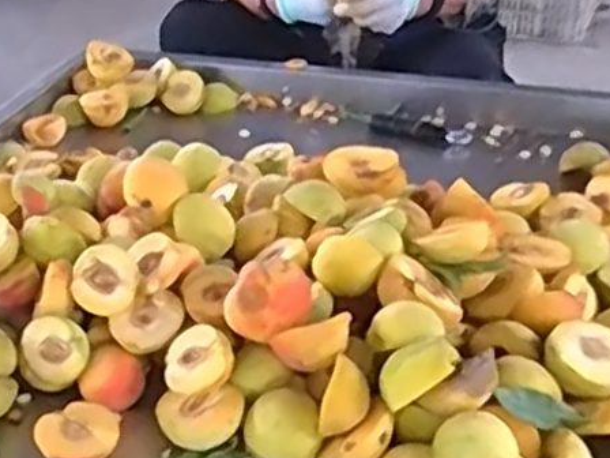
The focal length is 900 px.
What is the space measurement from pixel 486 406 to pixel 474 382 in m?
0.033

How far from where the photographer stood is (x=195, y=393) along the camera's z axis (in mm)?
730

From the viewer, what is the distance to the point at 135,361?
0.777 meters

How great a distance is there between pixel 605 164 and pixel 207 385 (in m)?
0.610

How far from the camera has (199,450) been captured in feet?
2.350

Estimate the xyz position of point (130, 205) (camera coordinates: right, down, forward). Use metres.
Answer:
(-0.173, -0.023, 0.868)

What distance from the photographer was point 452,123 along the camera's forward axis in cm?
128.6

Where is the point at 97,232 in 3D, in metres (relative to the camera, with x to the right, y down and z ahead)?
(-0.200, 0.003, 0.841)

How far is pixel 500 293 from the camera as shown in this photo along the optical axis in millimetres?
828

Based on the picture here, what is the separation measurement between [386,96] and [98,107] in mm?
407

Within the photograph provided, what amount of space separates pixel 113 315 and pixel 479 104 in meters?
0.714

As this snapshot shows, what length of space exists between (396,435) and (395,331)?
8.2 cm

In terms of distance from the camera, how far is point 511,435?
67.5 centimetres

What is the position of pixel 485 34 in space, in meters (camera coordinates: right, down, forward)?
(0.285, -0.315, 1.540)

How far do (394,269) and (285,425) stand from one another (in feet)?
0.565

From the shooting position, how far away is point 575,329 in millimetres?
783

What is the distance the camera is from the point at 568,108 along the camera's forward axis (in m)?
1.315

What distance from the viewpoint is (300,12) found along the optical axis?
146.5 centimetres
